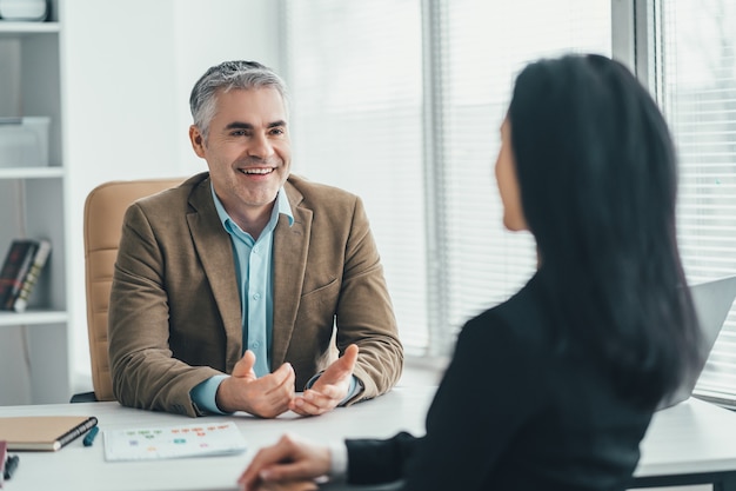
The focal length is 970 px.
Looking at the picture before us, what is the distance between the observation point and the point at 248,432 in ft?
5.66

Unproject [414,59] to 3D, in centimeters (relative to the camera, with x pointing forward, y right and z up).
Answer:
(357, 17, 68)

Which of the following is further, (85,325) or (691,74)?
(85,325)

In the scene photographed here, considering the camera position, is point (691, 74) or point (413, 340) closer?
point (691, 74)

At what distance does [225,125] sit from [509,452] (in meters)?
1.38

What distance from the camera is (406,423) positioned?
71.2 inches

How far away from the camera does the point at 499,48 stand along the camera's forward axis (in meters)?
3.26

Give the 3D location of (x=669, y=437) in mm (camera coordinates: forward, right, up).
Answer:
(1678, 521, -331)

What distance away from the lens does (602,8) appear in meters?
2.87

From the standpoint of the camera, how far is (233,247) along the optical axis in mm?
2285

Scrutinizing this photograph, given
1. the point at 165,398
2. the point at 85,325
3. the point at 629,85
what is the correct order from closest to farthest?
the point at 629,85 → the point at 165,398 → the point at 85,325

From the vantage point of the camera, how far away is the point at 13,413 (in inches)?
76.3

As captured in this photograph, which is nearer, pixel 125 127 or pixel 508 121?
pixel 508 121

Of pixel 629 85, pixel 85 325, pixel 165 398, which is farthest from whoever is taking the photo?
pixel 85 325

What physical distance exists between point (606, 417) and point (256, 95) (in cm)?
139

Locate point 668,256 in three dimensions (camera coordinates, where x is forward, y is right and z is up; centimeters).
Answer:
(115, 36, -1)

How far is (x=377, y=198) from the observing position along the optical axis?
147 inches

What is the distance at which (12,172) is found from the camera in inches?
123

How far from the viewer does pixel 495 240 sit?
3303 mm

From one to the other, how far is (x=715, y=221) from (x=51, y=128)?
6.99 ft

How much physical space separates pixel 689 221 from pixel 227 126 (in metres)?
1.23

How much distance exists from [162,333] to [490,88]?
164 centimetres

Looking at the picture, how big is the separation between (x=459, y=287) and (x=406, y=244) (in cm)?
30
